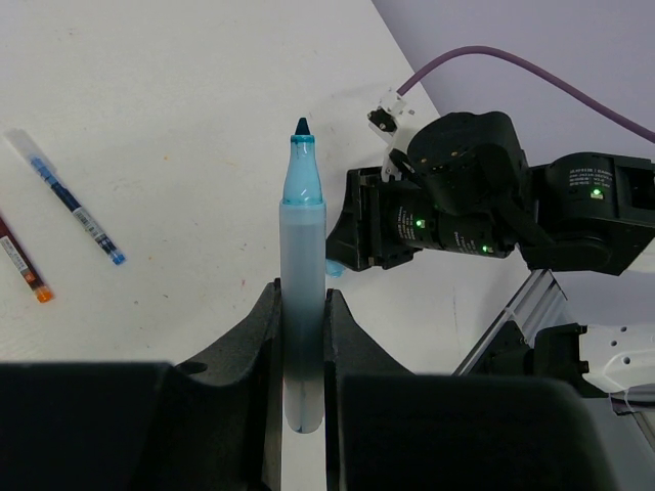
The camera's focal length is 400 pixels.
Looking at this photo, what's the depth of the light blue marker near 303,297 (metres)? Looks like 0.121 metres.
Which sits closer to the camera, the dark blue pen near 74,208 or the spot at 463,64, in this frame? the dark blue pen near 74,208
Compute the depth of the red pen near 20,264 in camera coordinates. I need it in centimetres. Around 30.9 centimetres.
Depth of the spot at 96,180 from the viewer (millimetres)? 365 millimetres, roughly.
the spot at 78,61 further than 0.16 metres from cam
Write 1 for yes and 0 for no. 1
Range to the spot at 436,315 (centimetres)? I'd estimate 55.9 centimetres.
